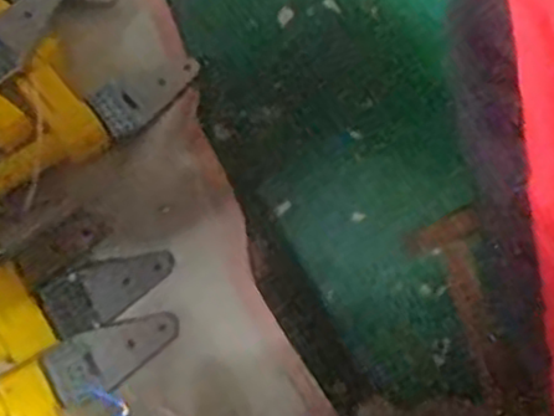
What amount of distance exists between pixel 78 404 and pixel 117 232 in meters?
0.184

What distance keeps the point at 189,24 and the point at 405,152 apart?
11.58 inches

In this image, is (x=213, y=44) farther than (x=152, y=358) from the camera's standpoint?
Yes

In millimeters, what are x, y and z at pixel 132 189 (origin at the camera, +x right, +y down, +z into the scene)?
(-157, -20, 909)

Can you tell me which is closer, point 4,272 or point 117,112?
point 4,272

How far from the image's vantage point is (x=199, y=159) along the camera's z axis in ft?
3.057

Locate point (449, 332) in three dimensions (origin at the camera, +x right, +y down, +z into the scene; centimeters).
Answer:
(18.6, 13.4, 89.4)

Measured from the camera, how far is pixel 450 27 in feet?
3.169

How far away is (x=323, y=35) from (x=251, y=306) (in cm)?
33.3

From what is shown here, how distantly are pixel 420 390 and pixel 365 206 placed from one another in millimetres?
211

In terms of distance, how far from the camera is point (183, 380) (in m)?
0.860

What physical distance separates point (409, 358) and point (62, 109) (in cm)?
46.1

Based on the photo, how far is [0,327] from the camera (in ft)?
2.705

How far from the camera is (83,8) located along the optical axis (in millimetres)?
970

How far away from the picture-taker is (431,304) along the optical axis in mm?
907

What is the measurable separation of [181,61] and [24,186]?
0.230 metres

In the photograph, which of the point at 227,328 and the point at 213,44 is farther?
the point at 213,44

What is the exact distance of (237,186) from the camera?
3.057 ft

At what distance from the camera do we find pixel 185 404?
847mm

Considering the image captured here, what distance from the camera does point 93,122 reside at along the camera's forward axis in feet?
3.003

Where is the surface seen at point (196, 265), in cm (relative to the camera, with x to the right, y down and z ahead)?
(-8.7, 6.2, 90.4)
